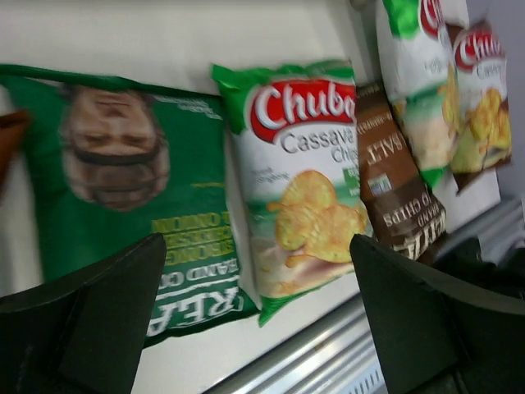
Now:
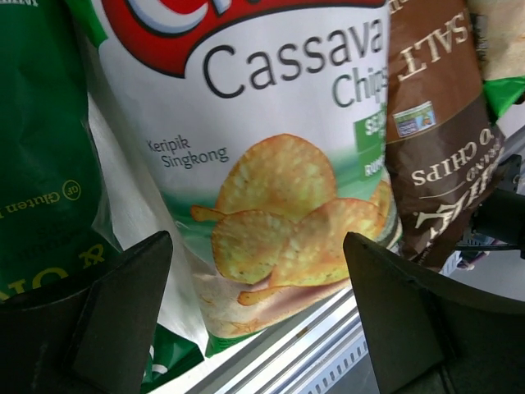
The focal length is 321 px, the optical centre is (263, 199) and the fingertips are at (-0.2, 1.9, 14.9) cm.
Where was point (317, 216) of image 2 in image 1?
[328, 213]
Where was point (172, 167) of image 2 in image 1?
[263, 182]
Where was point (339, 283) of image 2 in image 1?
[343, 265]
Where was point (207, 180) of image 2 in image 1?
[278, 189]
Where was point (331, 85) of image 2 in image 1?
[332, 152]
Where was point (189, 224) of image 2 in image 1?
[264, 215]
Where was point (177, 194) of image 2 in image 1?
[262, 197]
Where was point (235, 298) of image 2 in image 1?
[284, 262]
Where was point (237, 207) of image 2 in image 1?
[291, 202]
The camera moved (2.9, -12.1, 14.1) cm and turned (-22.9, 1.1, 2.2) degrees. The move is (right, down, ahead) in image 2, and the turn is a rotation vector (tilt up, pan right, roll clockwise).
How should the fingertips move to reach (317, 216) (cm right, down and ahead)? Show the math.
Match in image 1: (328, 213)
Lens distortion: small
With the camera's turn undone = (328, 213) rotated by (22.9, -1.1, -2.2) degrees = (324, 77)
Shift in y = 77 − 216 = -139 px
Pixels from centre = 77 − 199 = -122 px
Depth = (focal length × move down − pixels from centre × move ahead) / shift = (321 × (-12.1) − (-122) × 14.1) / (-139) = (-3884.1 − (-1720.2)) / (-139) = -2163.9 / (-139) = 15.6 cm
Right of the camera = (x − centre x) × depth / focal length = (317 − 263) × 15.6 / 321 = 2.6 cm
Down from the camera = (y − centre y) × depth / focal length = (216 − 199) × 15.6 / 321 = 0.8 cm
Offset = (right, down, depth) − fingertips = (2.6, 0.8, 15.6) − (-0.2, 1.9, 14.9) = (2.8, -1.1, 0.7) cm
Between the fingers? maybe
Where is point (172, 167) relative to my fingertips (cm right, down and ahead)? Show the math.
Match in image 1: (263, 182)
Lens distortion: small
With the camera's turn undone = (263, 182) rotated by (22.9, -1.1, -2.2) degrees = (253, 43)
Shift in y = 43 − 167 = -124 px
Pixels from centre = 43 − 199 = -156 px
Depth = (focal length × move down − pixels from centre × move ahead) / shift = (321 × (-12.1) − (-156) × 14.1) / (-124) = (-3884.1 − (-2199.6)) / (-124) = -1684.5 / (-124) = 13.6 cm
Right of the camera = (x − centre x) × depth / focal length = (172 − 263) × 13.6 / 321 = -3.9 cm
Down from the camera = (y − centre y) × depth / focal length = (167 − 199) × 13.6 / 321 = -1.4 cm
Offset = (right, down, depth) − fingertips = (-3.9, -1.4, 13.6) − (-0.2, 1.9, 14.9) = (-3.7, -3.3, -1.3) cm
Between the fingers? no
